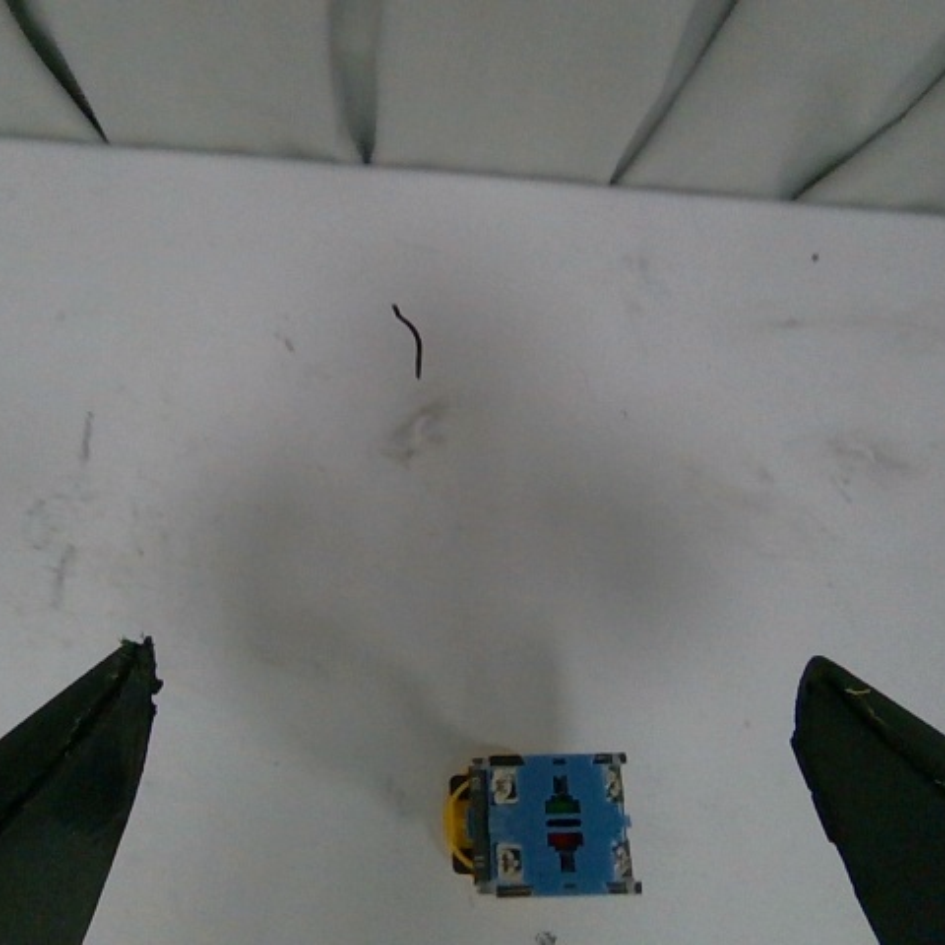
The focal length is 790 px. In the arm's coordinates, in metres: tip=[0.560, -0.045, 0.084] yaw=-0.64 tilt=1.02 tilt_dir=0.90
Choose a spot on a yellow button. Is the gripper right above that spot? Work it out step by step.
Yellow button: at (554, 825)
Going straight down, the gripper lands at: (386, 797)
Gap right in the picture ~ 0.032 m
Gap up in the picture ~ -0.013 m
Picture right, in the arm's axes = (cos(yaw), sin(yaw)) = (cos(-0.64), sin(-0.64)) = (0.802, -0.597)
Picture up, in the arm's axes = (-sin(yaw), cos(yaw)) = (0.597, 0.802)
Move = gap right * picture right + gap up * picture up = 0.032 * (0.802, -0.597) + (-0.013) * (0.597, 0.802) = (0.018, -0.030) m
Goal = tip + move = (0.560, -0.045) + (0.018, -0.030) = (0.578, -0.075) m
Length of the move = sqrt(0.018**2 + (-0.030)**2) = 0.035 m
Lined up (within 0.02 m)? 0.035 >= 0.02, so no
